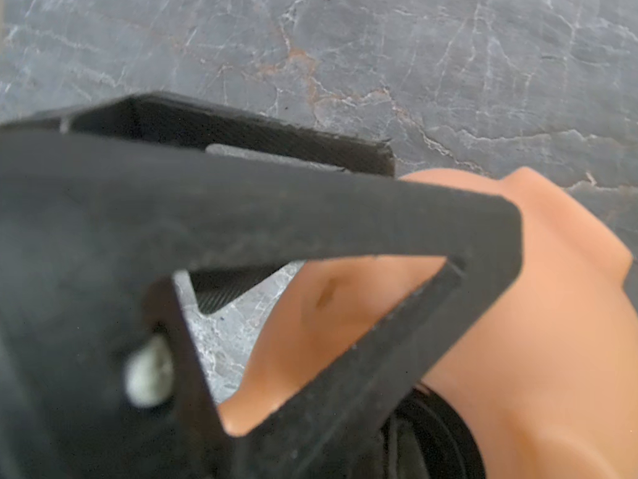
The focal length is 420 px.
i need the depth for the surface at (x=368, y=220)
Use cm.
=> 6.1 centimeters
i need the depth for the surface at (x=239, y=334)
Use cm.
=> 21.0 centimeters
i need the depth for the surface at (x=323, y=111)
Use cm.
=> 20.4 centimeters
